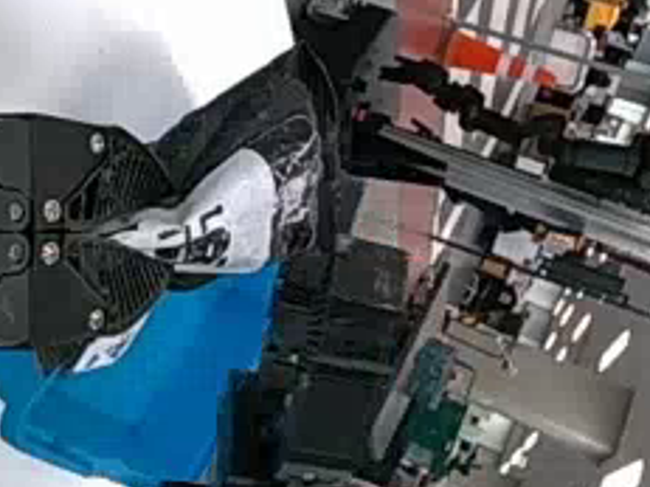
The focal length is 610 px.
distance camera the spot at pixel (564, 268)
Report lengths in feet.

18.8 feet

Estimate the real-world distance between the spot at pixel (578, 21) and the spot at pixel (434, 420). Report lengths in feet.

23.2 feet

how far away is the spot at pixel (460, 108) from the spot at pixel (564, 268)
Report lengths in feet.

14.3 feet

